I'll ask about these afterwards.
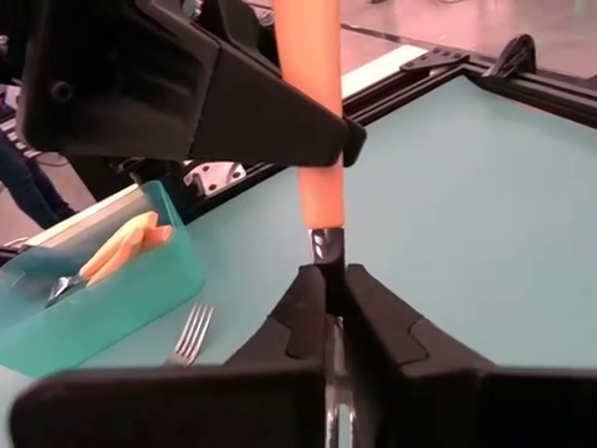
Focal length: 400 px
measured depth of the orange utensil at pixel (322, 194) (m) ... 0.11
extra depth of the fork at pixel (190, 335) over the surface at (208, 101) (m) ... 0.23
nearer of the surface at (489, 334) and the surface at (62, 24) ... surface at (62, 24)
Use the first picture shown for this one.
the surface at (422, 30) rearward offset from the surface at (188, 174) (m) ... 2.58
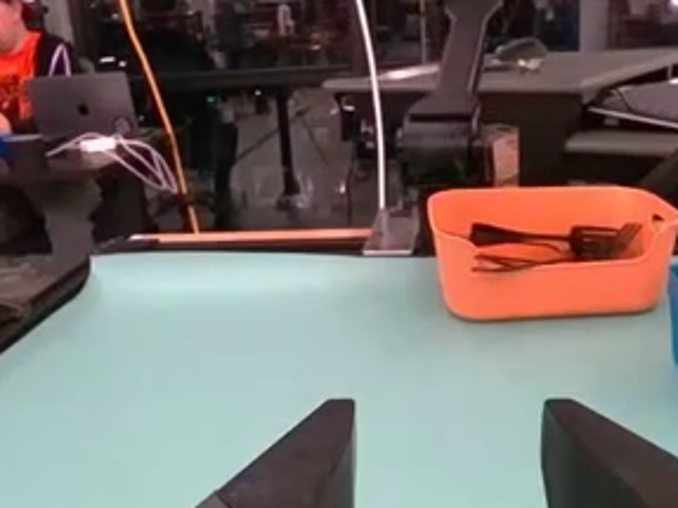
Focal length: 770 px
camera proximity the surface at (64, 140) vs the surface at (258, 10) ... surface at (64, 140)
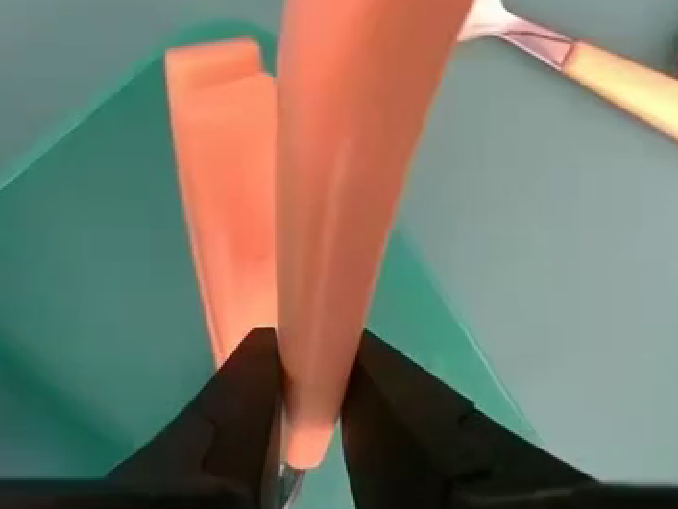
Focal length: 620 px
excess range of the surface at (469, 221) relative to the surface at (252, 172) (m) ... 0.11
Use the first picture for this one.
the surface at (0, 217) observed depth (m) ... 2.49
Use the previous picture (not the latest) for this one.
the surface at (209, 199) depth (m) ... 3.72
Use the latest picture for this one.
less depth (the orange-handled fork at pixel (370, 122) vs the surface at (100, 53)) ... orange-handled fork at pixel (370, 122)
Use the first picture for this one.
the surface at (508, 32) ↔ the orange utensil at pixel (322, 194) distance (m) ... 2.96
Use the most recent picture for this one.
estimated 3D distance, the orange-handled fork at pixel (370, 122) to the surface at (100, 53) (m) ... 0.14
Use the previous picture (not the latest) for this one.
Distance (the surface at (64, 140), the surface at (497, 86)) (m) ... 1.55
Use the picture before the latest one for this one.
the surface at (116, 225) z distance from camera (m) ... 2.50
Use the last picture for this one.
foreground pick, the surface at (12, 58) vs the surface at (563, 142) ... surface at (12, 58)
